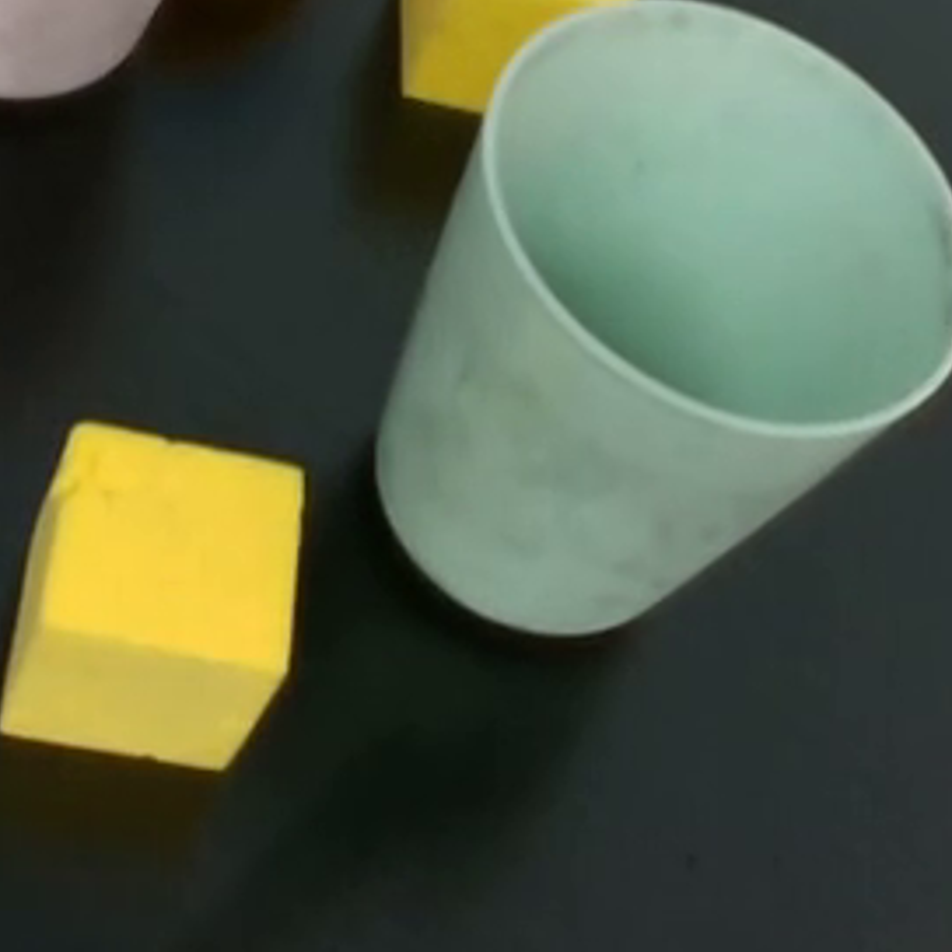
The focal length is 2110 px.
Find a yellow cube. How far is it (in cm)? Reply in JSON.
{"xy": [162, 572], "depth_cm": 31.3}
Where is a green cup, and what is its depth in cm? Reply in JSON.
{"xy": [705, 267], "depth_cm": 38.0}
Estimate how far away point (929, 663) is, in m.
0.410
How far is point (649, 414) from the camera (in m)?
0.301
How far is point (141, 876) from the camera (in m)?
0.328
